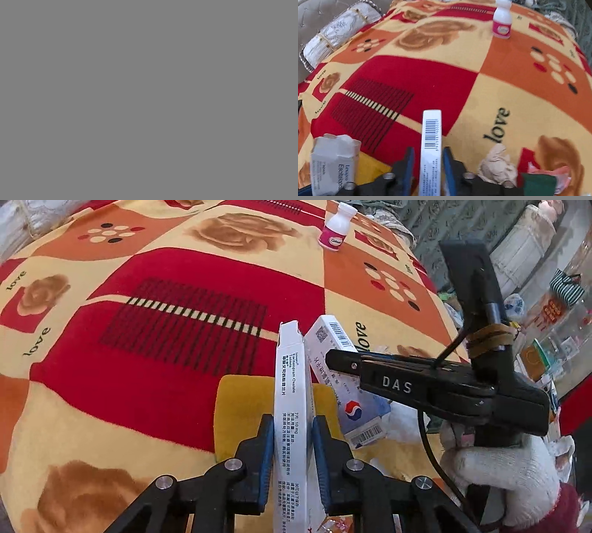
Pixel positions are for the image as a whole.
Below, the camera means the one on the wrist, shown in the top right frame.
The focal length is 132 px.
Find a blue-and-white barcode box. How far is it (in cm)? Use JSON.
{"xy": [430, 166], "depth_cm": 10.0}
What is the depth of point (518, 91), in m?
0.17
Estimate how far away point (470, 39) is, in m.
0.25
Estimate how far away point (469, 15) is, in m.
0.33
